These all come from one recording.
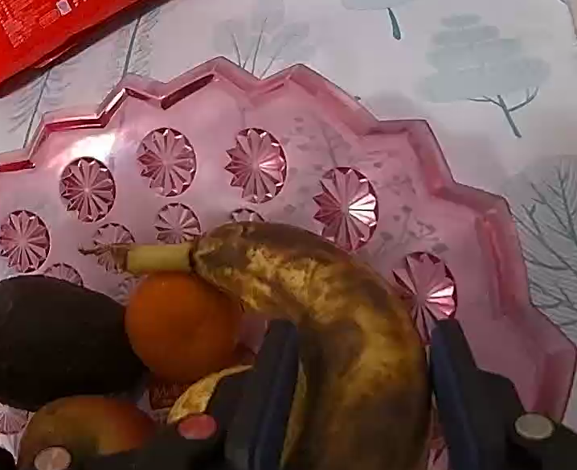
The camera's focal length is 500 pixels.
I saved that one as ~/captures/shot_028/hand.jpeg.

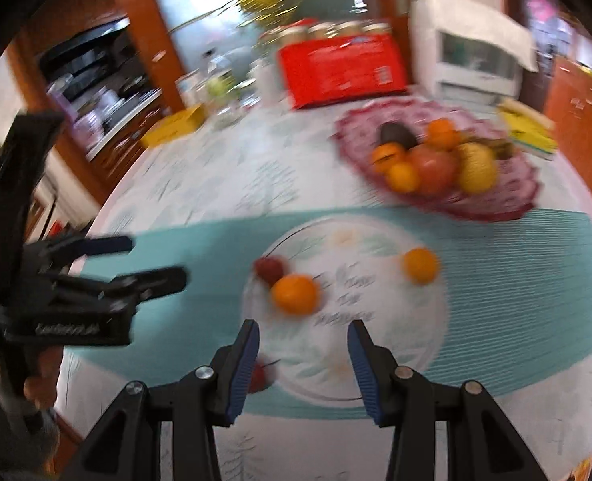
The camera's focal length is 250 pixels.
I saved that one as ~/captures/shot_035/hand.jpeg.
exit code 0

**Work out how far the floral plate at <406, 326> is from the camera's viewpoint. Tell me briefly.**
About 195 mm from the camera.

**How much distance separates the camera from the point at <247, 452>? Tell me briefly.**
Estimated at 151 mm.

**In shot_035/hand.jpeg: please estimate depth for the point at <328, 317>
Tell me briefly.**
217 mm or so.

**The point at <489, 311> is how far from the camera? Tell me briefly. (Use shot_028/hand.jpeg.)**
Close to 127 mm.

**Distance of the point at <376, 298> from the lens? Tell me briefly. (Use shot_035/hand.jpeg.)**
That's 218 mm.

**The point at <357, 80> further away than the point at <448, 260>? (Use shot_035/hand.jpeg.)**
yes

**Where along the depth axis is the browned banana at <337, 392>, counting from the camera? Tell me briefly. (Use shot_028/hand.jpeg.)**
I'd say 110 mm.

